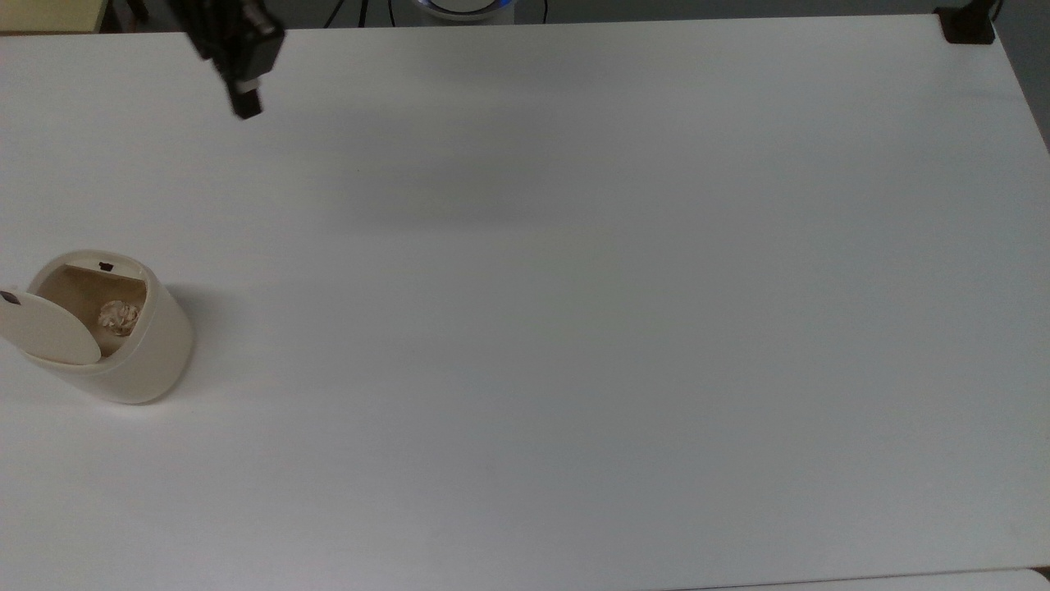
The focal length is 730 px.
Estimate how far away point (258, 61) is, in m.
0.550
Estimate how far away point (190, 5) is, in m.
0.544
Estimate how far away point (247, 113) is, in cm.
60.1
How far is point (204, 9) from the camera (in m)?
0.532
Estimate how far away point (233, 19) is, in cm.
53.2
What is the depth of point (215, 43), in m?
0.554
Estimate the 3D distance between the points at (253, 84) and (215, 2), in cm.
7.4
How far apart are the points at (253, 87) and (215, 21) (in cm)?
6.5
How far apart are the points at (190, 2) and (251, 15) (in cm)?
5.5
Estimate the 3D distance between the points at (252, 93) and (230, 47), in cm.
4.4
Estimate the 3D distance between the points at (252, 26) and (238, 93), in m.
0.077
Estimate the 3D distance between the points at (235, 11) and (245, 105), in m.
0.089
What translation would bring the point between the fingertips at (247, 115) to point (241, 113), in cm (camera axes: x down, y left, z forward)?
0.2, 0.0, -1.2
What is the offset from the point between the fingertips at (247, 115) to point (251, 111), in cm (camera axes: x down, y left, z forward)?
0.0, -0.9, -1.5
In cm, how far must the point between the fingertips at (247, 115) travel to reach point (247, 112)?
1.8
